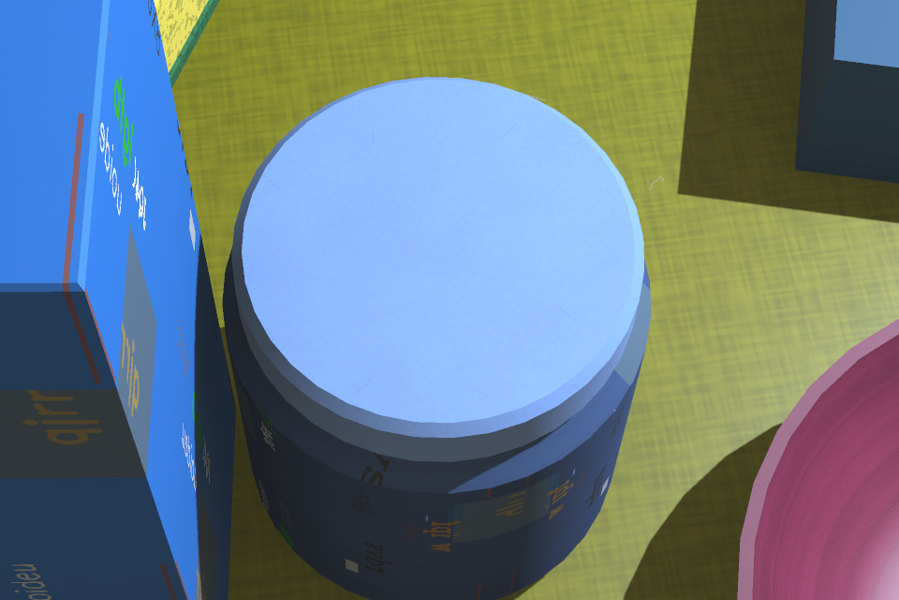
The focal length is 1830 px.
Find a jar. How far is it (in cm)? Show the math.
Location: (435, 337)
Edge pixels: (226, 338), (646, 338)
Size in the image = 646 - 226 = 420 px
Physical size ≈ 8.1 cm
Distance from the camera = focal length · physical size / size in the image = 1830 · 8.1 / 420 = 35.3 cm
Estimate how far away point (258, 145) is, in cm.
46.1
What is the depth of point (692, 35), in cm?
47.9
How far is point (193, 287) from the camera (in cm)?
34.1
